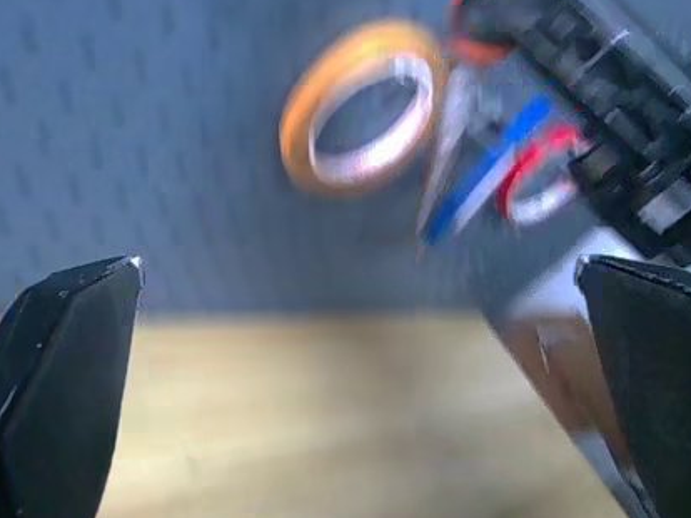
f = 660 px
1. How far into the scene is the spot at pixel (212, 398), counting from the camera?
A) 37.8cm B) 82.7cm
A)
2. Which object lies further away from the lens, the yellow roll at (291, 146) or the spot at pixel (50, 35)?
A) the yellow roll at (291, 146) B) the spot at pixel (50, 35)
A)
3. Estimate the distance from the camera to the spot at pixel (564, 27).
A) 33.9cm B) 16.8cm C) 8.3cm D) 68.4cm
B)
4. please estimate depth for the spot at pixel (297, 455)
A) 65.0cm B) 39.3cm
B)
5. Along the viewing direction, how far away is the spot at pixel (353, 458)?
A) 23.1cm B) 41.6cm
B)
6. How long would a straight line from the yellow roll at (291, 146) to the spot at pixel (564, 27) be?
A) 13.0cm B) 20.9cm
B)
